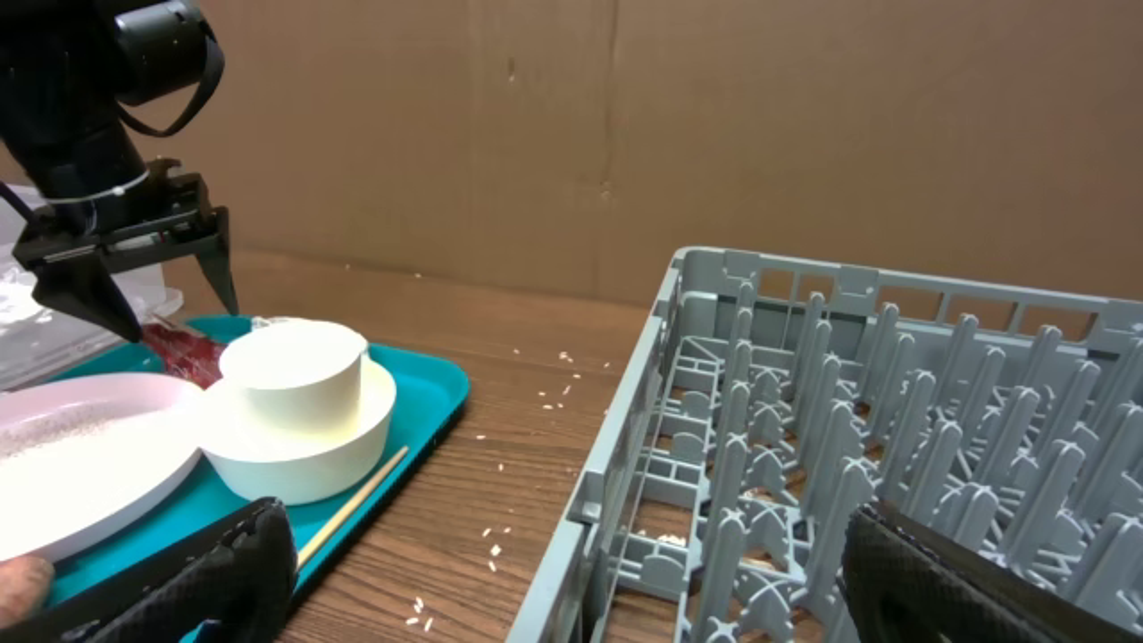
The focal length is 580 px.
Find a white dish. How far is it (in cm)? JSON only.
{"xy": [288, 365], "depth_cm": 32.4}
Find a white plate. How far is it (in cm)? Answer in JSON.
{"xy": [97, 445], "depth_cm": 37.8}
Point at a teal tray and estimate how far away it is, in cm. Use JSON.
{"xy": [431, 377], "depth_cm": 47.6}
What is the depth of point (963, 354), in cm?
42.0
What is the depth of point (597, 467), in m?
0.236
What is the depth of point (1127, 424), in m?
0.312
